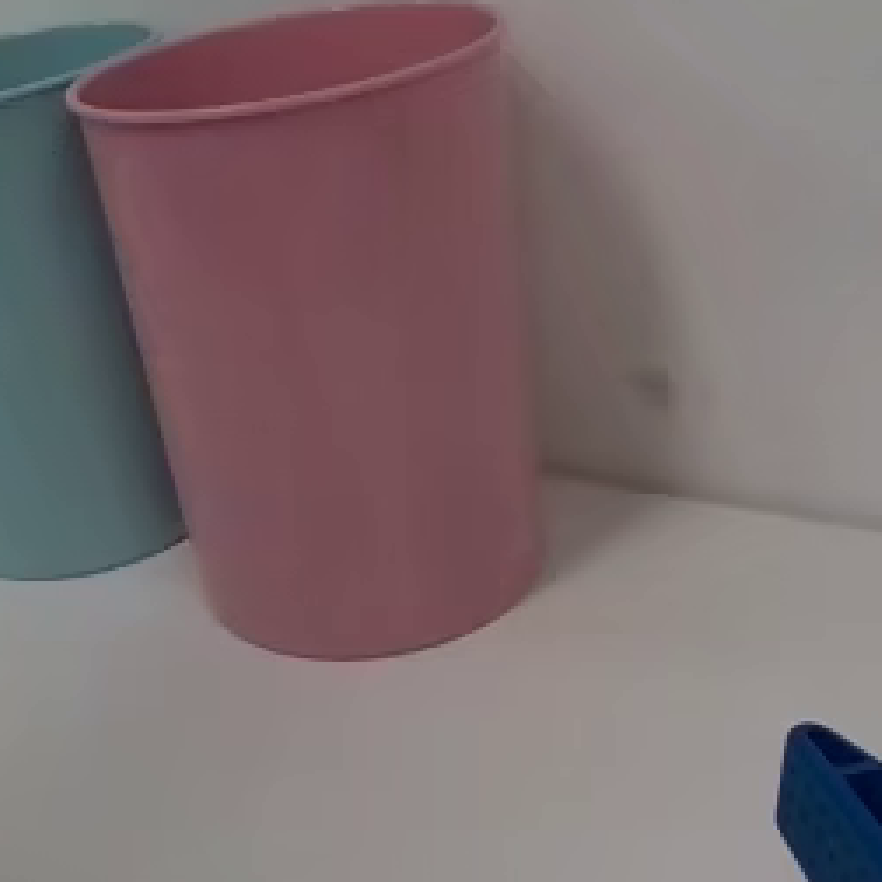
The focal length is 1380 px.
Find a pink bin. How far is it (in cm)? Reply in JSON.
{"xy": [320, 267], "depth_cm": 47.1}
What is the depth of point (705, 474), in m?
0.60
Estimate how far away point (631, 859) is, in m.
0.42
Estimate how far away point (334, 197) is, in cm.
46.0
